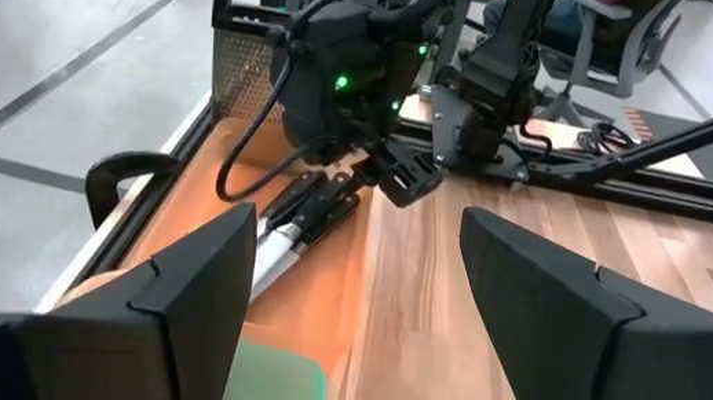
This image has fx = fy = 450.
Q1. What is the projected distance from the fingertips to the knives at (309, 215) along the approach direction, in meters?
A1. 0.342

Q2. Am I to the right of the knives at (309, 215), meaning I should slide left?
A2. Yes

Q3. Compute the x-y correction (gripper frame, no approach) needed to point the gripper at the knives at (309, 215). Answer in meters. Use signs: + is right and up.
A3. [-0.027, -0.171]

